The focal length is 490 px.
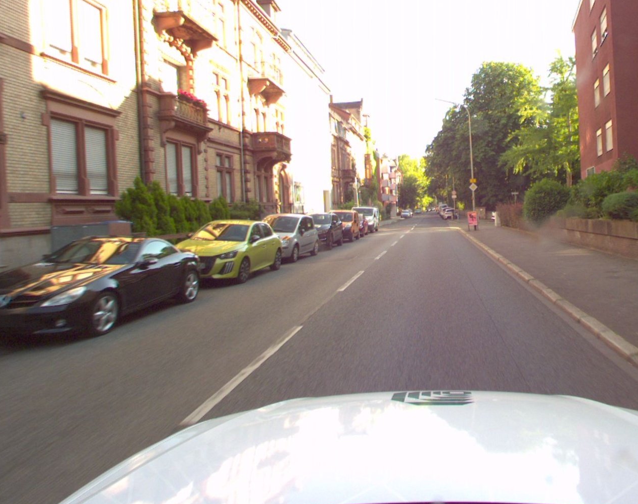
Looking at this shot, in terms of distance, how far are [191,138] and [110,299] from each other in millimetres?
14553

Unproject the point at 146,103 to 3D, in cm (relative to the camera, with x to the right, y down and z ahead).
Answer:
(-578, -517, 1841)

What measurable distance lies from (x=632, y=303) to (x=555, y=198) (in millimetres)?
15897

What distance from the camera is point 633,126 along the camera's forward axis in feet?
63.8

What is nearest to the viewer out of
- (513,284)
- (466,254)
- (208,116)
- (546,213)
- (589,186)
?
(513,284)

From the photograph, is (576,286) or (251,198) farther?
(251,198)

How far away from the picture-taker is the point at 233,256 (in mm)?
11975

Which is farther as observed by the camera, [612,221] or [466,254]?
[466,254]

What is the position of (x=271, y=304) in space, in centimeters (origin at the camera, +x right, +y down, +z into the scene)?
(-70, 85, 868)

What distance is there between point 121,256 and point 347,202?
46244 mm

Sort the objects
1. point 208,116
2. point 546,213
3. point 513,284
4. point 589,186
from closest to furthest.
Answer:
point 513,284 → point 589,186 → point 546,213 → point 208,116

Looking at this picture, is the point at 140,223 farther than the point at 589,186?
Yes

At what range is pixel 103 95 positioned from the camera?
54.9 ft

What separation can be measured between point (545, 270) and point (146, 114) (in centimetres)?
1460

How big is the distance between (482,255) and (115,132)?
41.0 ft

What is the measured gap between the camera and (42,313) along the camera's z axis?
7294 millimetres

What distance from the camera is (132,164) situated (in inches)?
715

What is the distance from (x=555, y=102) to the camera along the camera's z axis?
127 feet

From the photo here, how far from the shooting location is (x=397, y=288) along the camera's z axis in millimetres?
9414

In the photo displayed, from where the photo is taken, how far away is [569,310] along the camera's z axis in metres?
6.52

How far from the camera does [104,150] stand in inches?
672

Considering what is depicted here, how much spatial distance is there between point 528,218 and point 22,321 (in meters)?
19.9

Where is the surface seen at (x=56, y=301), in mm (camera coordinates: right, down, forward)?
(-3353, 606, 7520)
